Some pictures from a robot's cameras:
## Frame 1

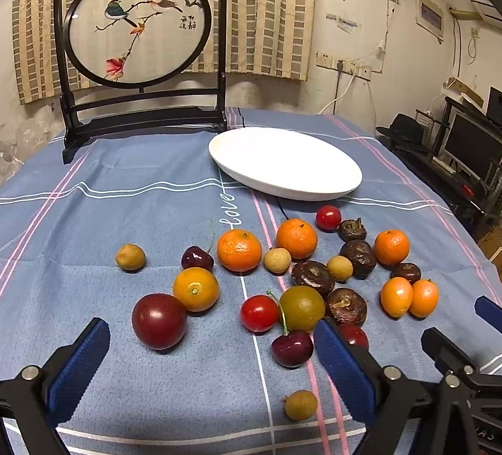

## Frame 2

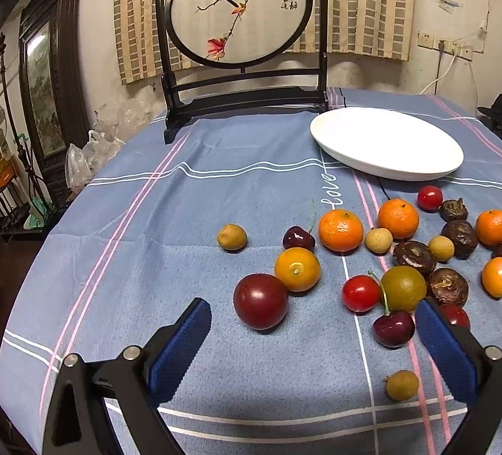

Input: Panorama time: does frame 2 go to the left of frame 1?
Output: yes
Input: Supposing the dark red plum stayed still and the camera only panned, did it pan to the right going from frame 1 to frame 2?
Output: no
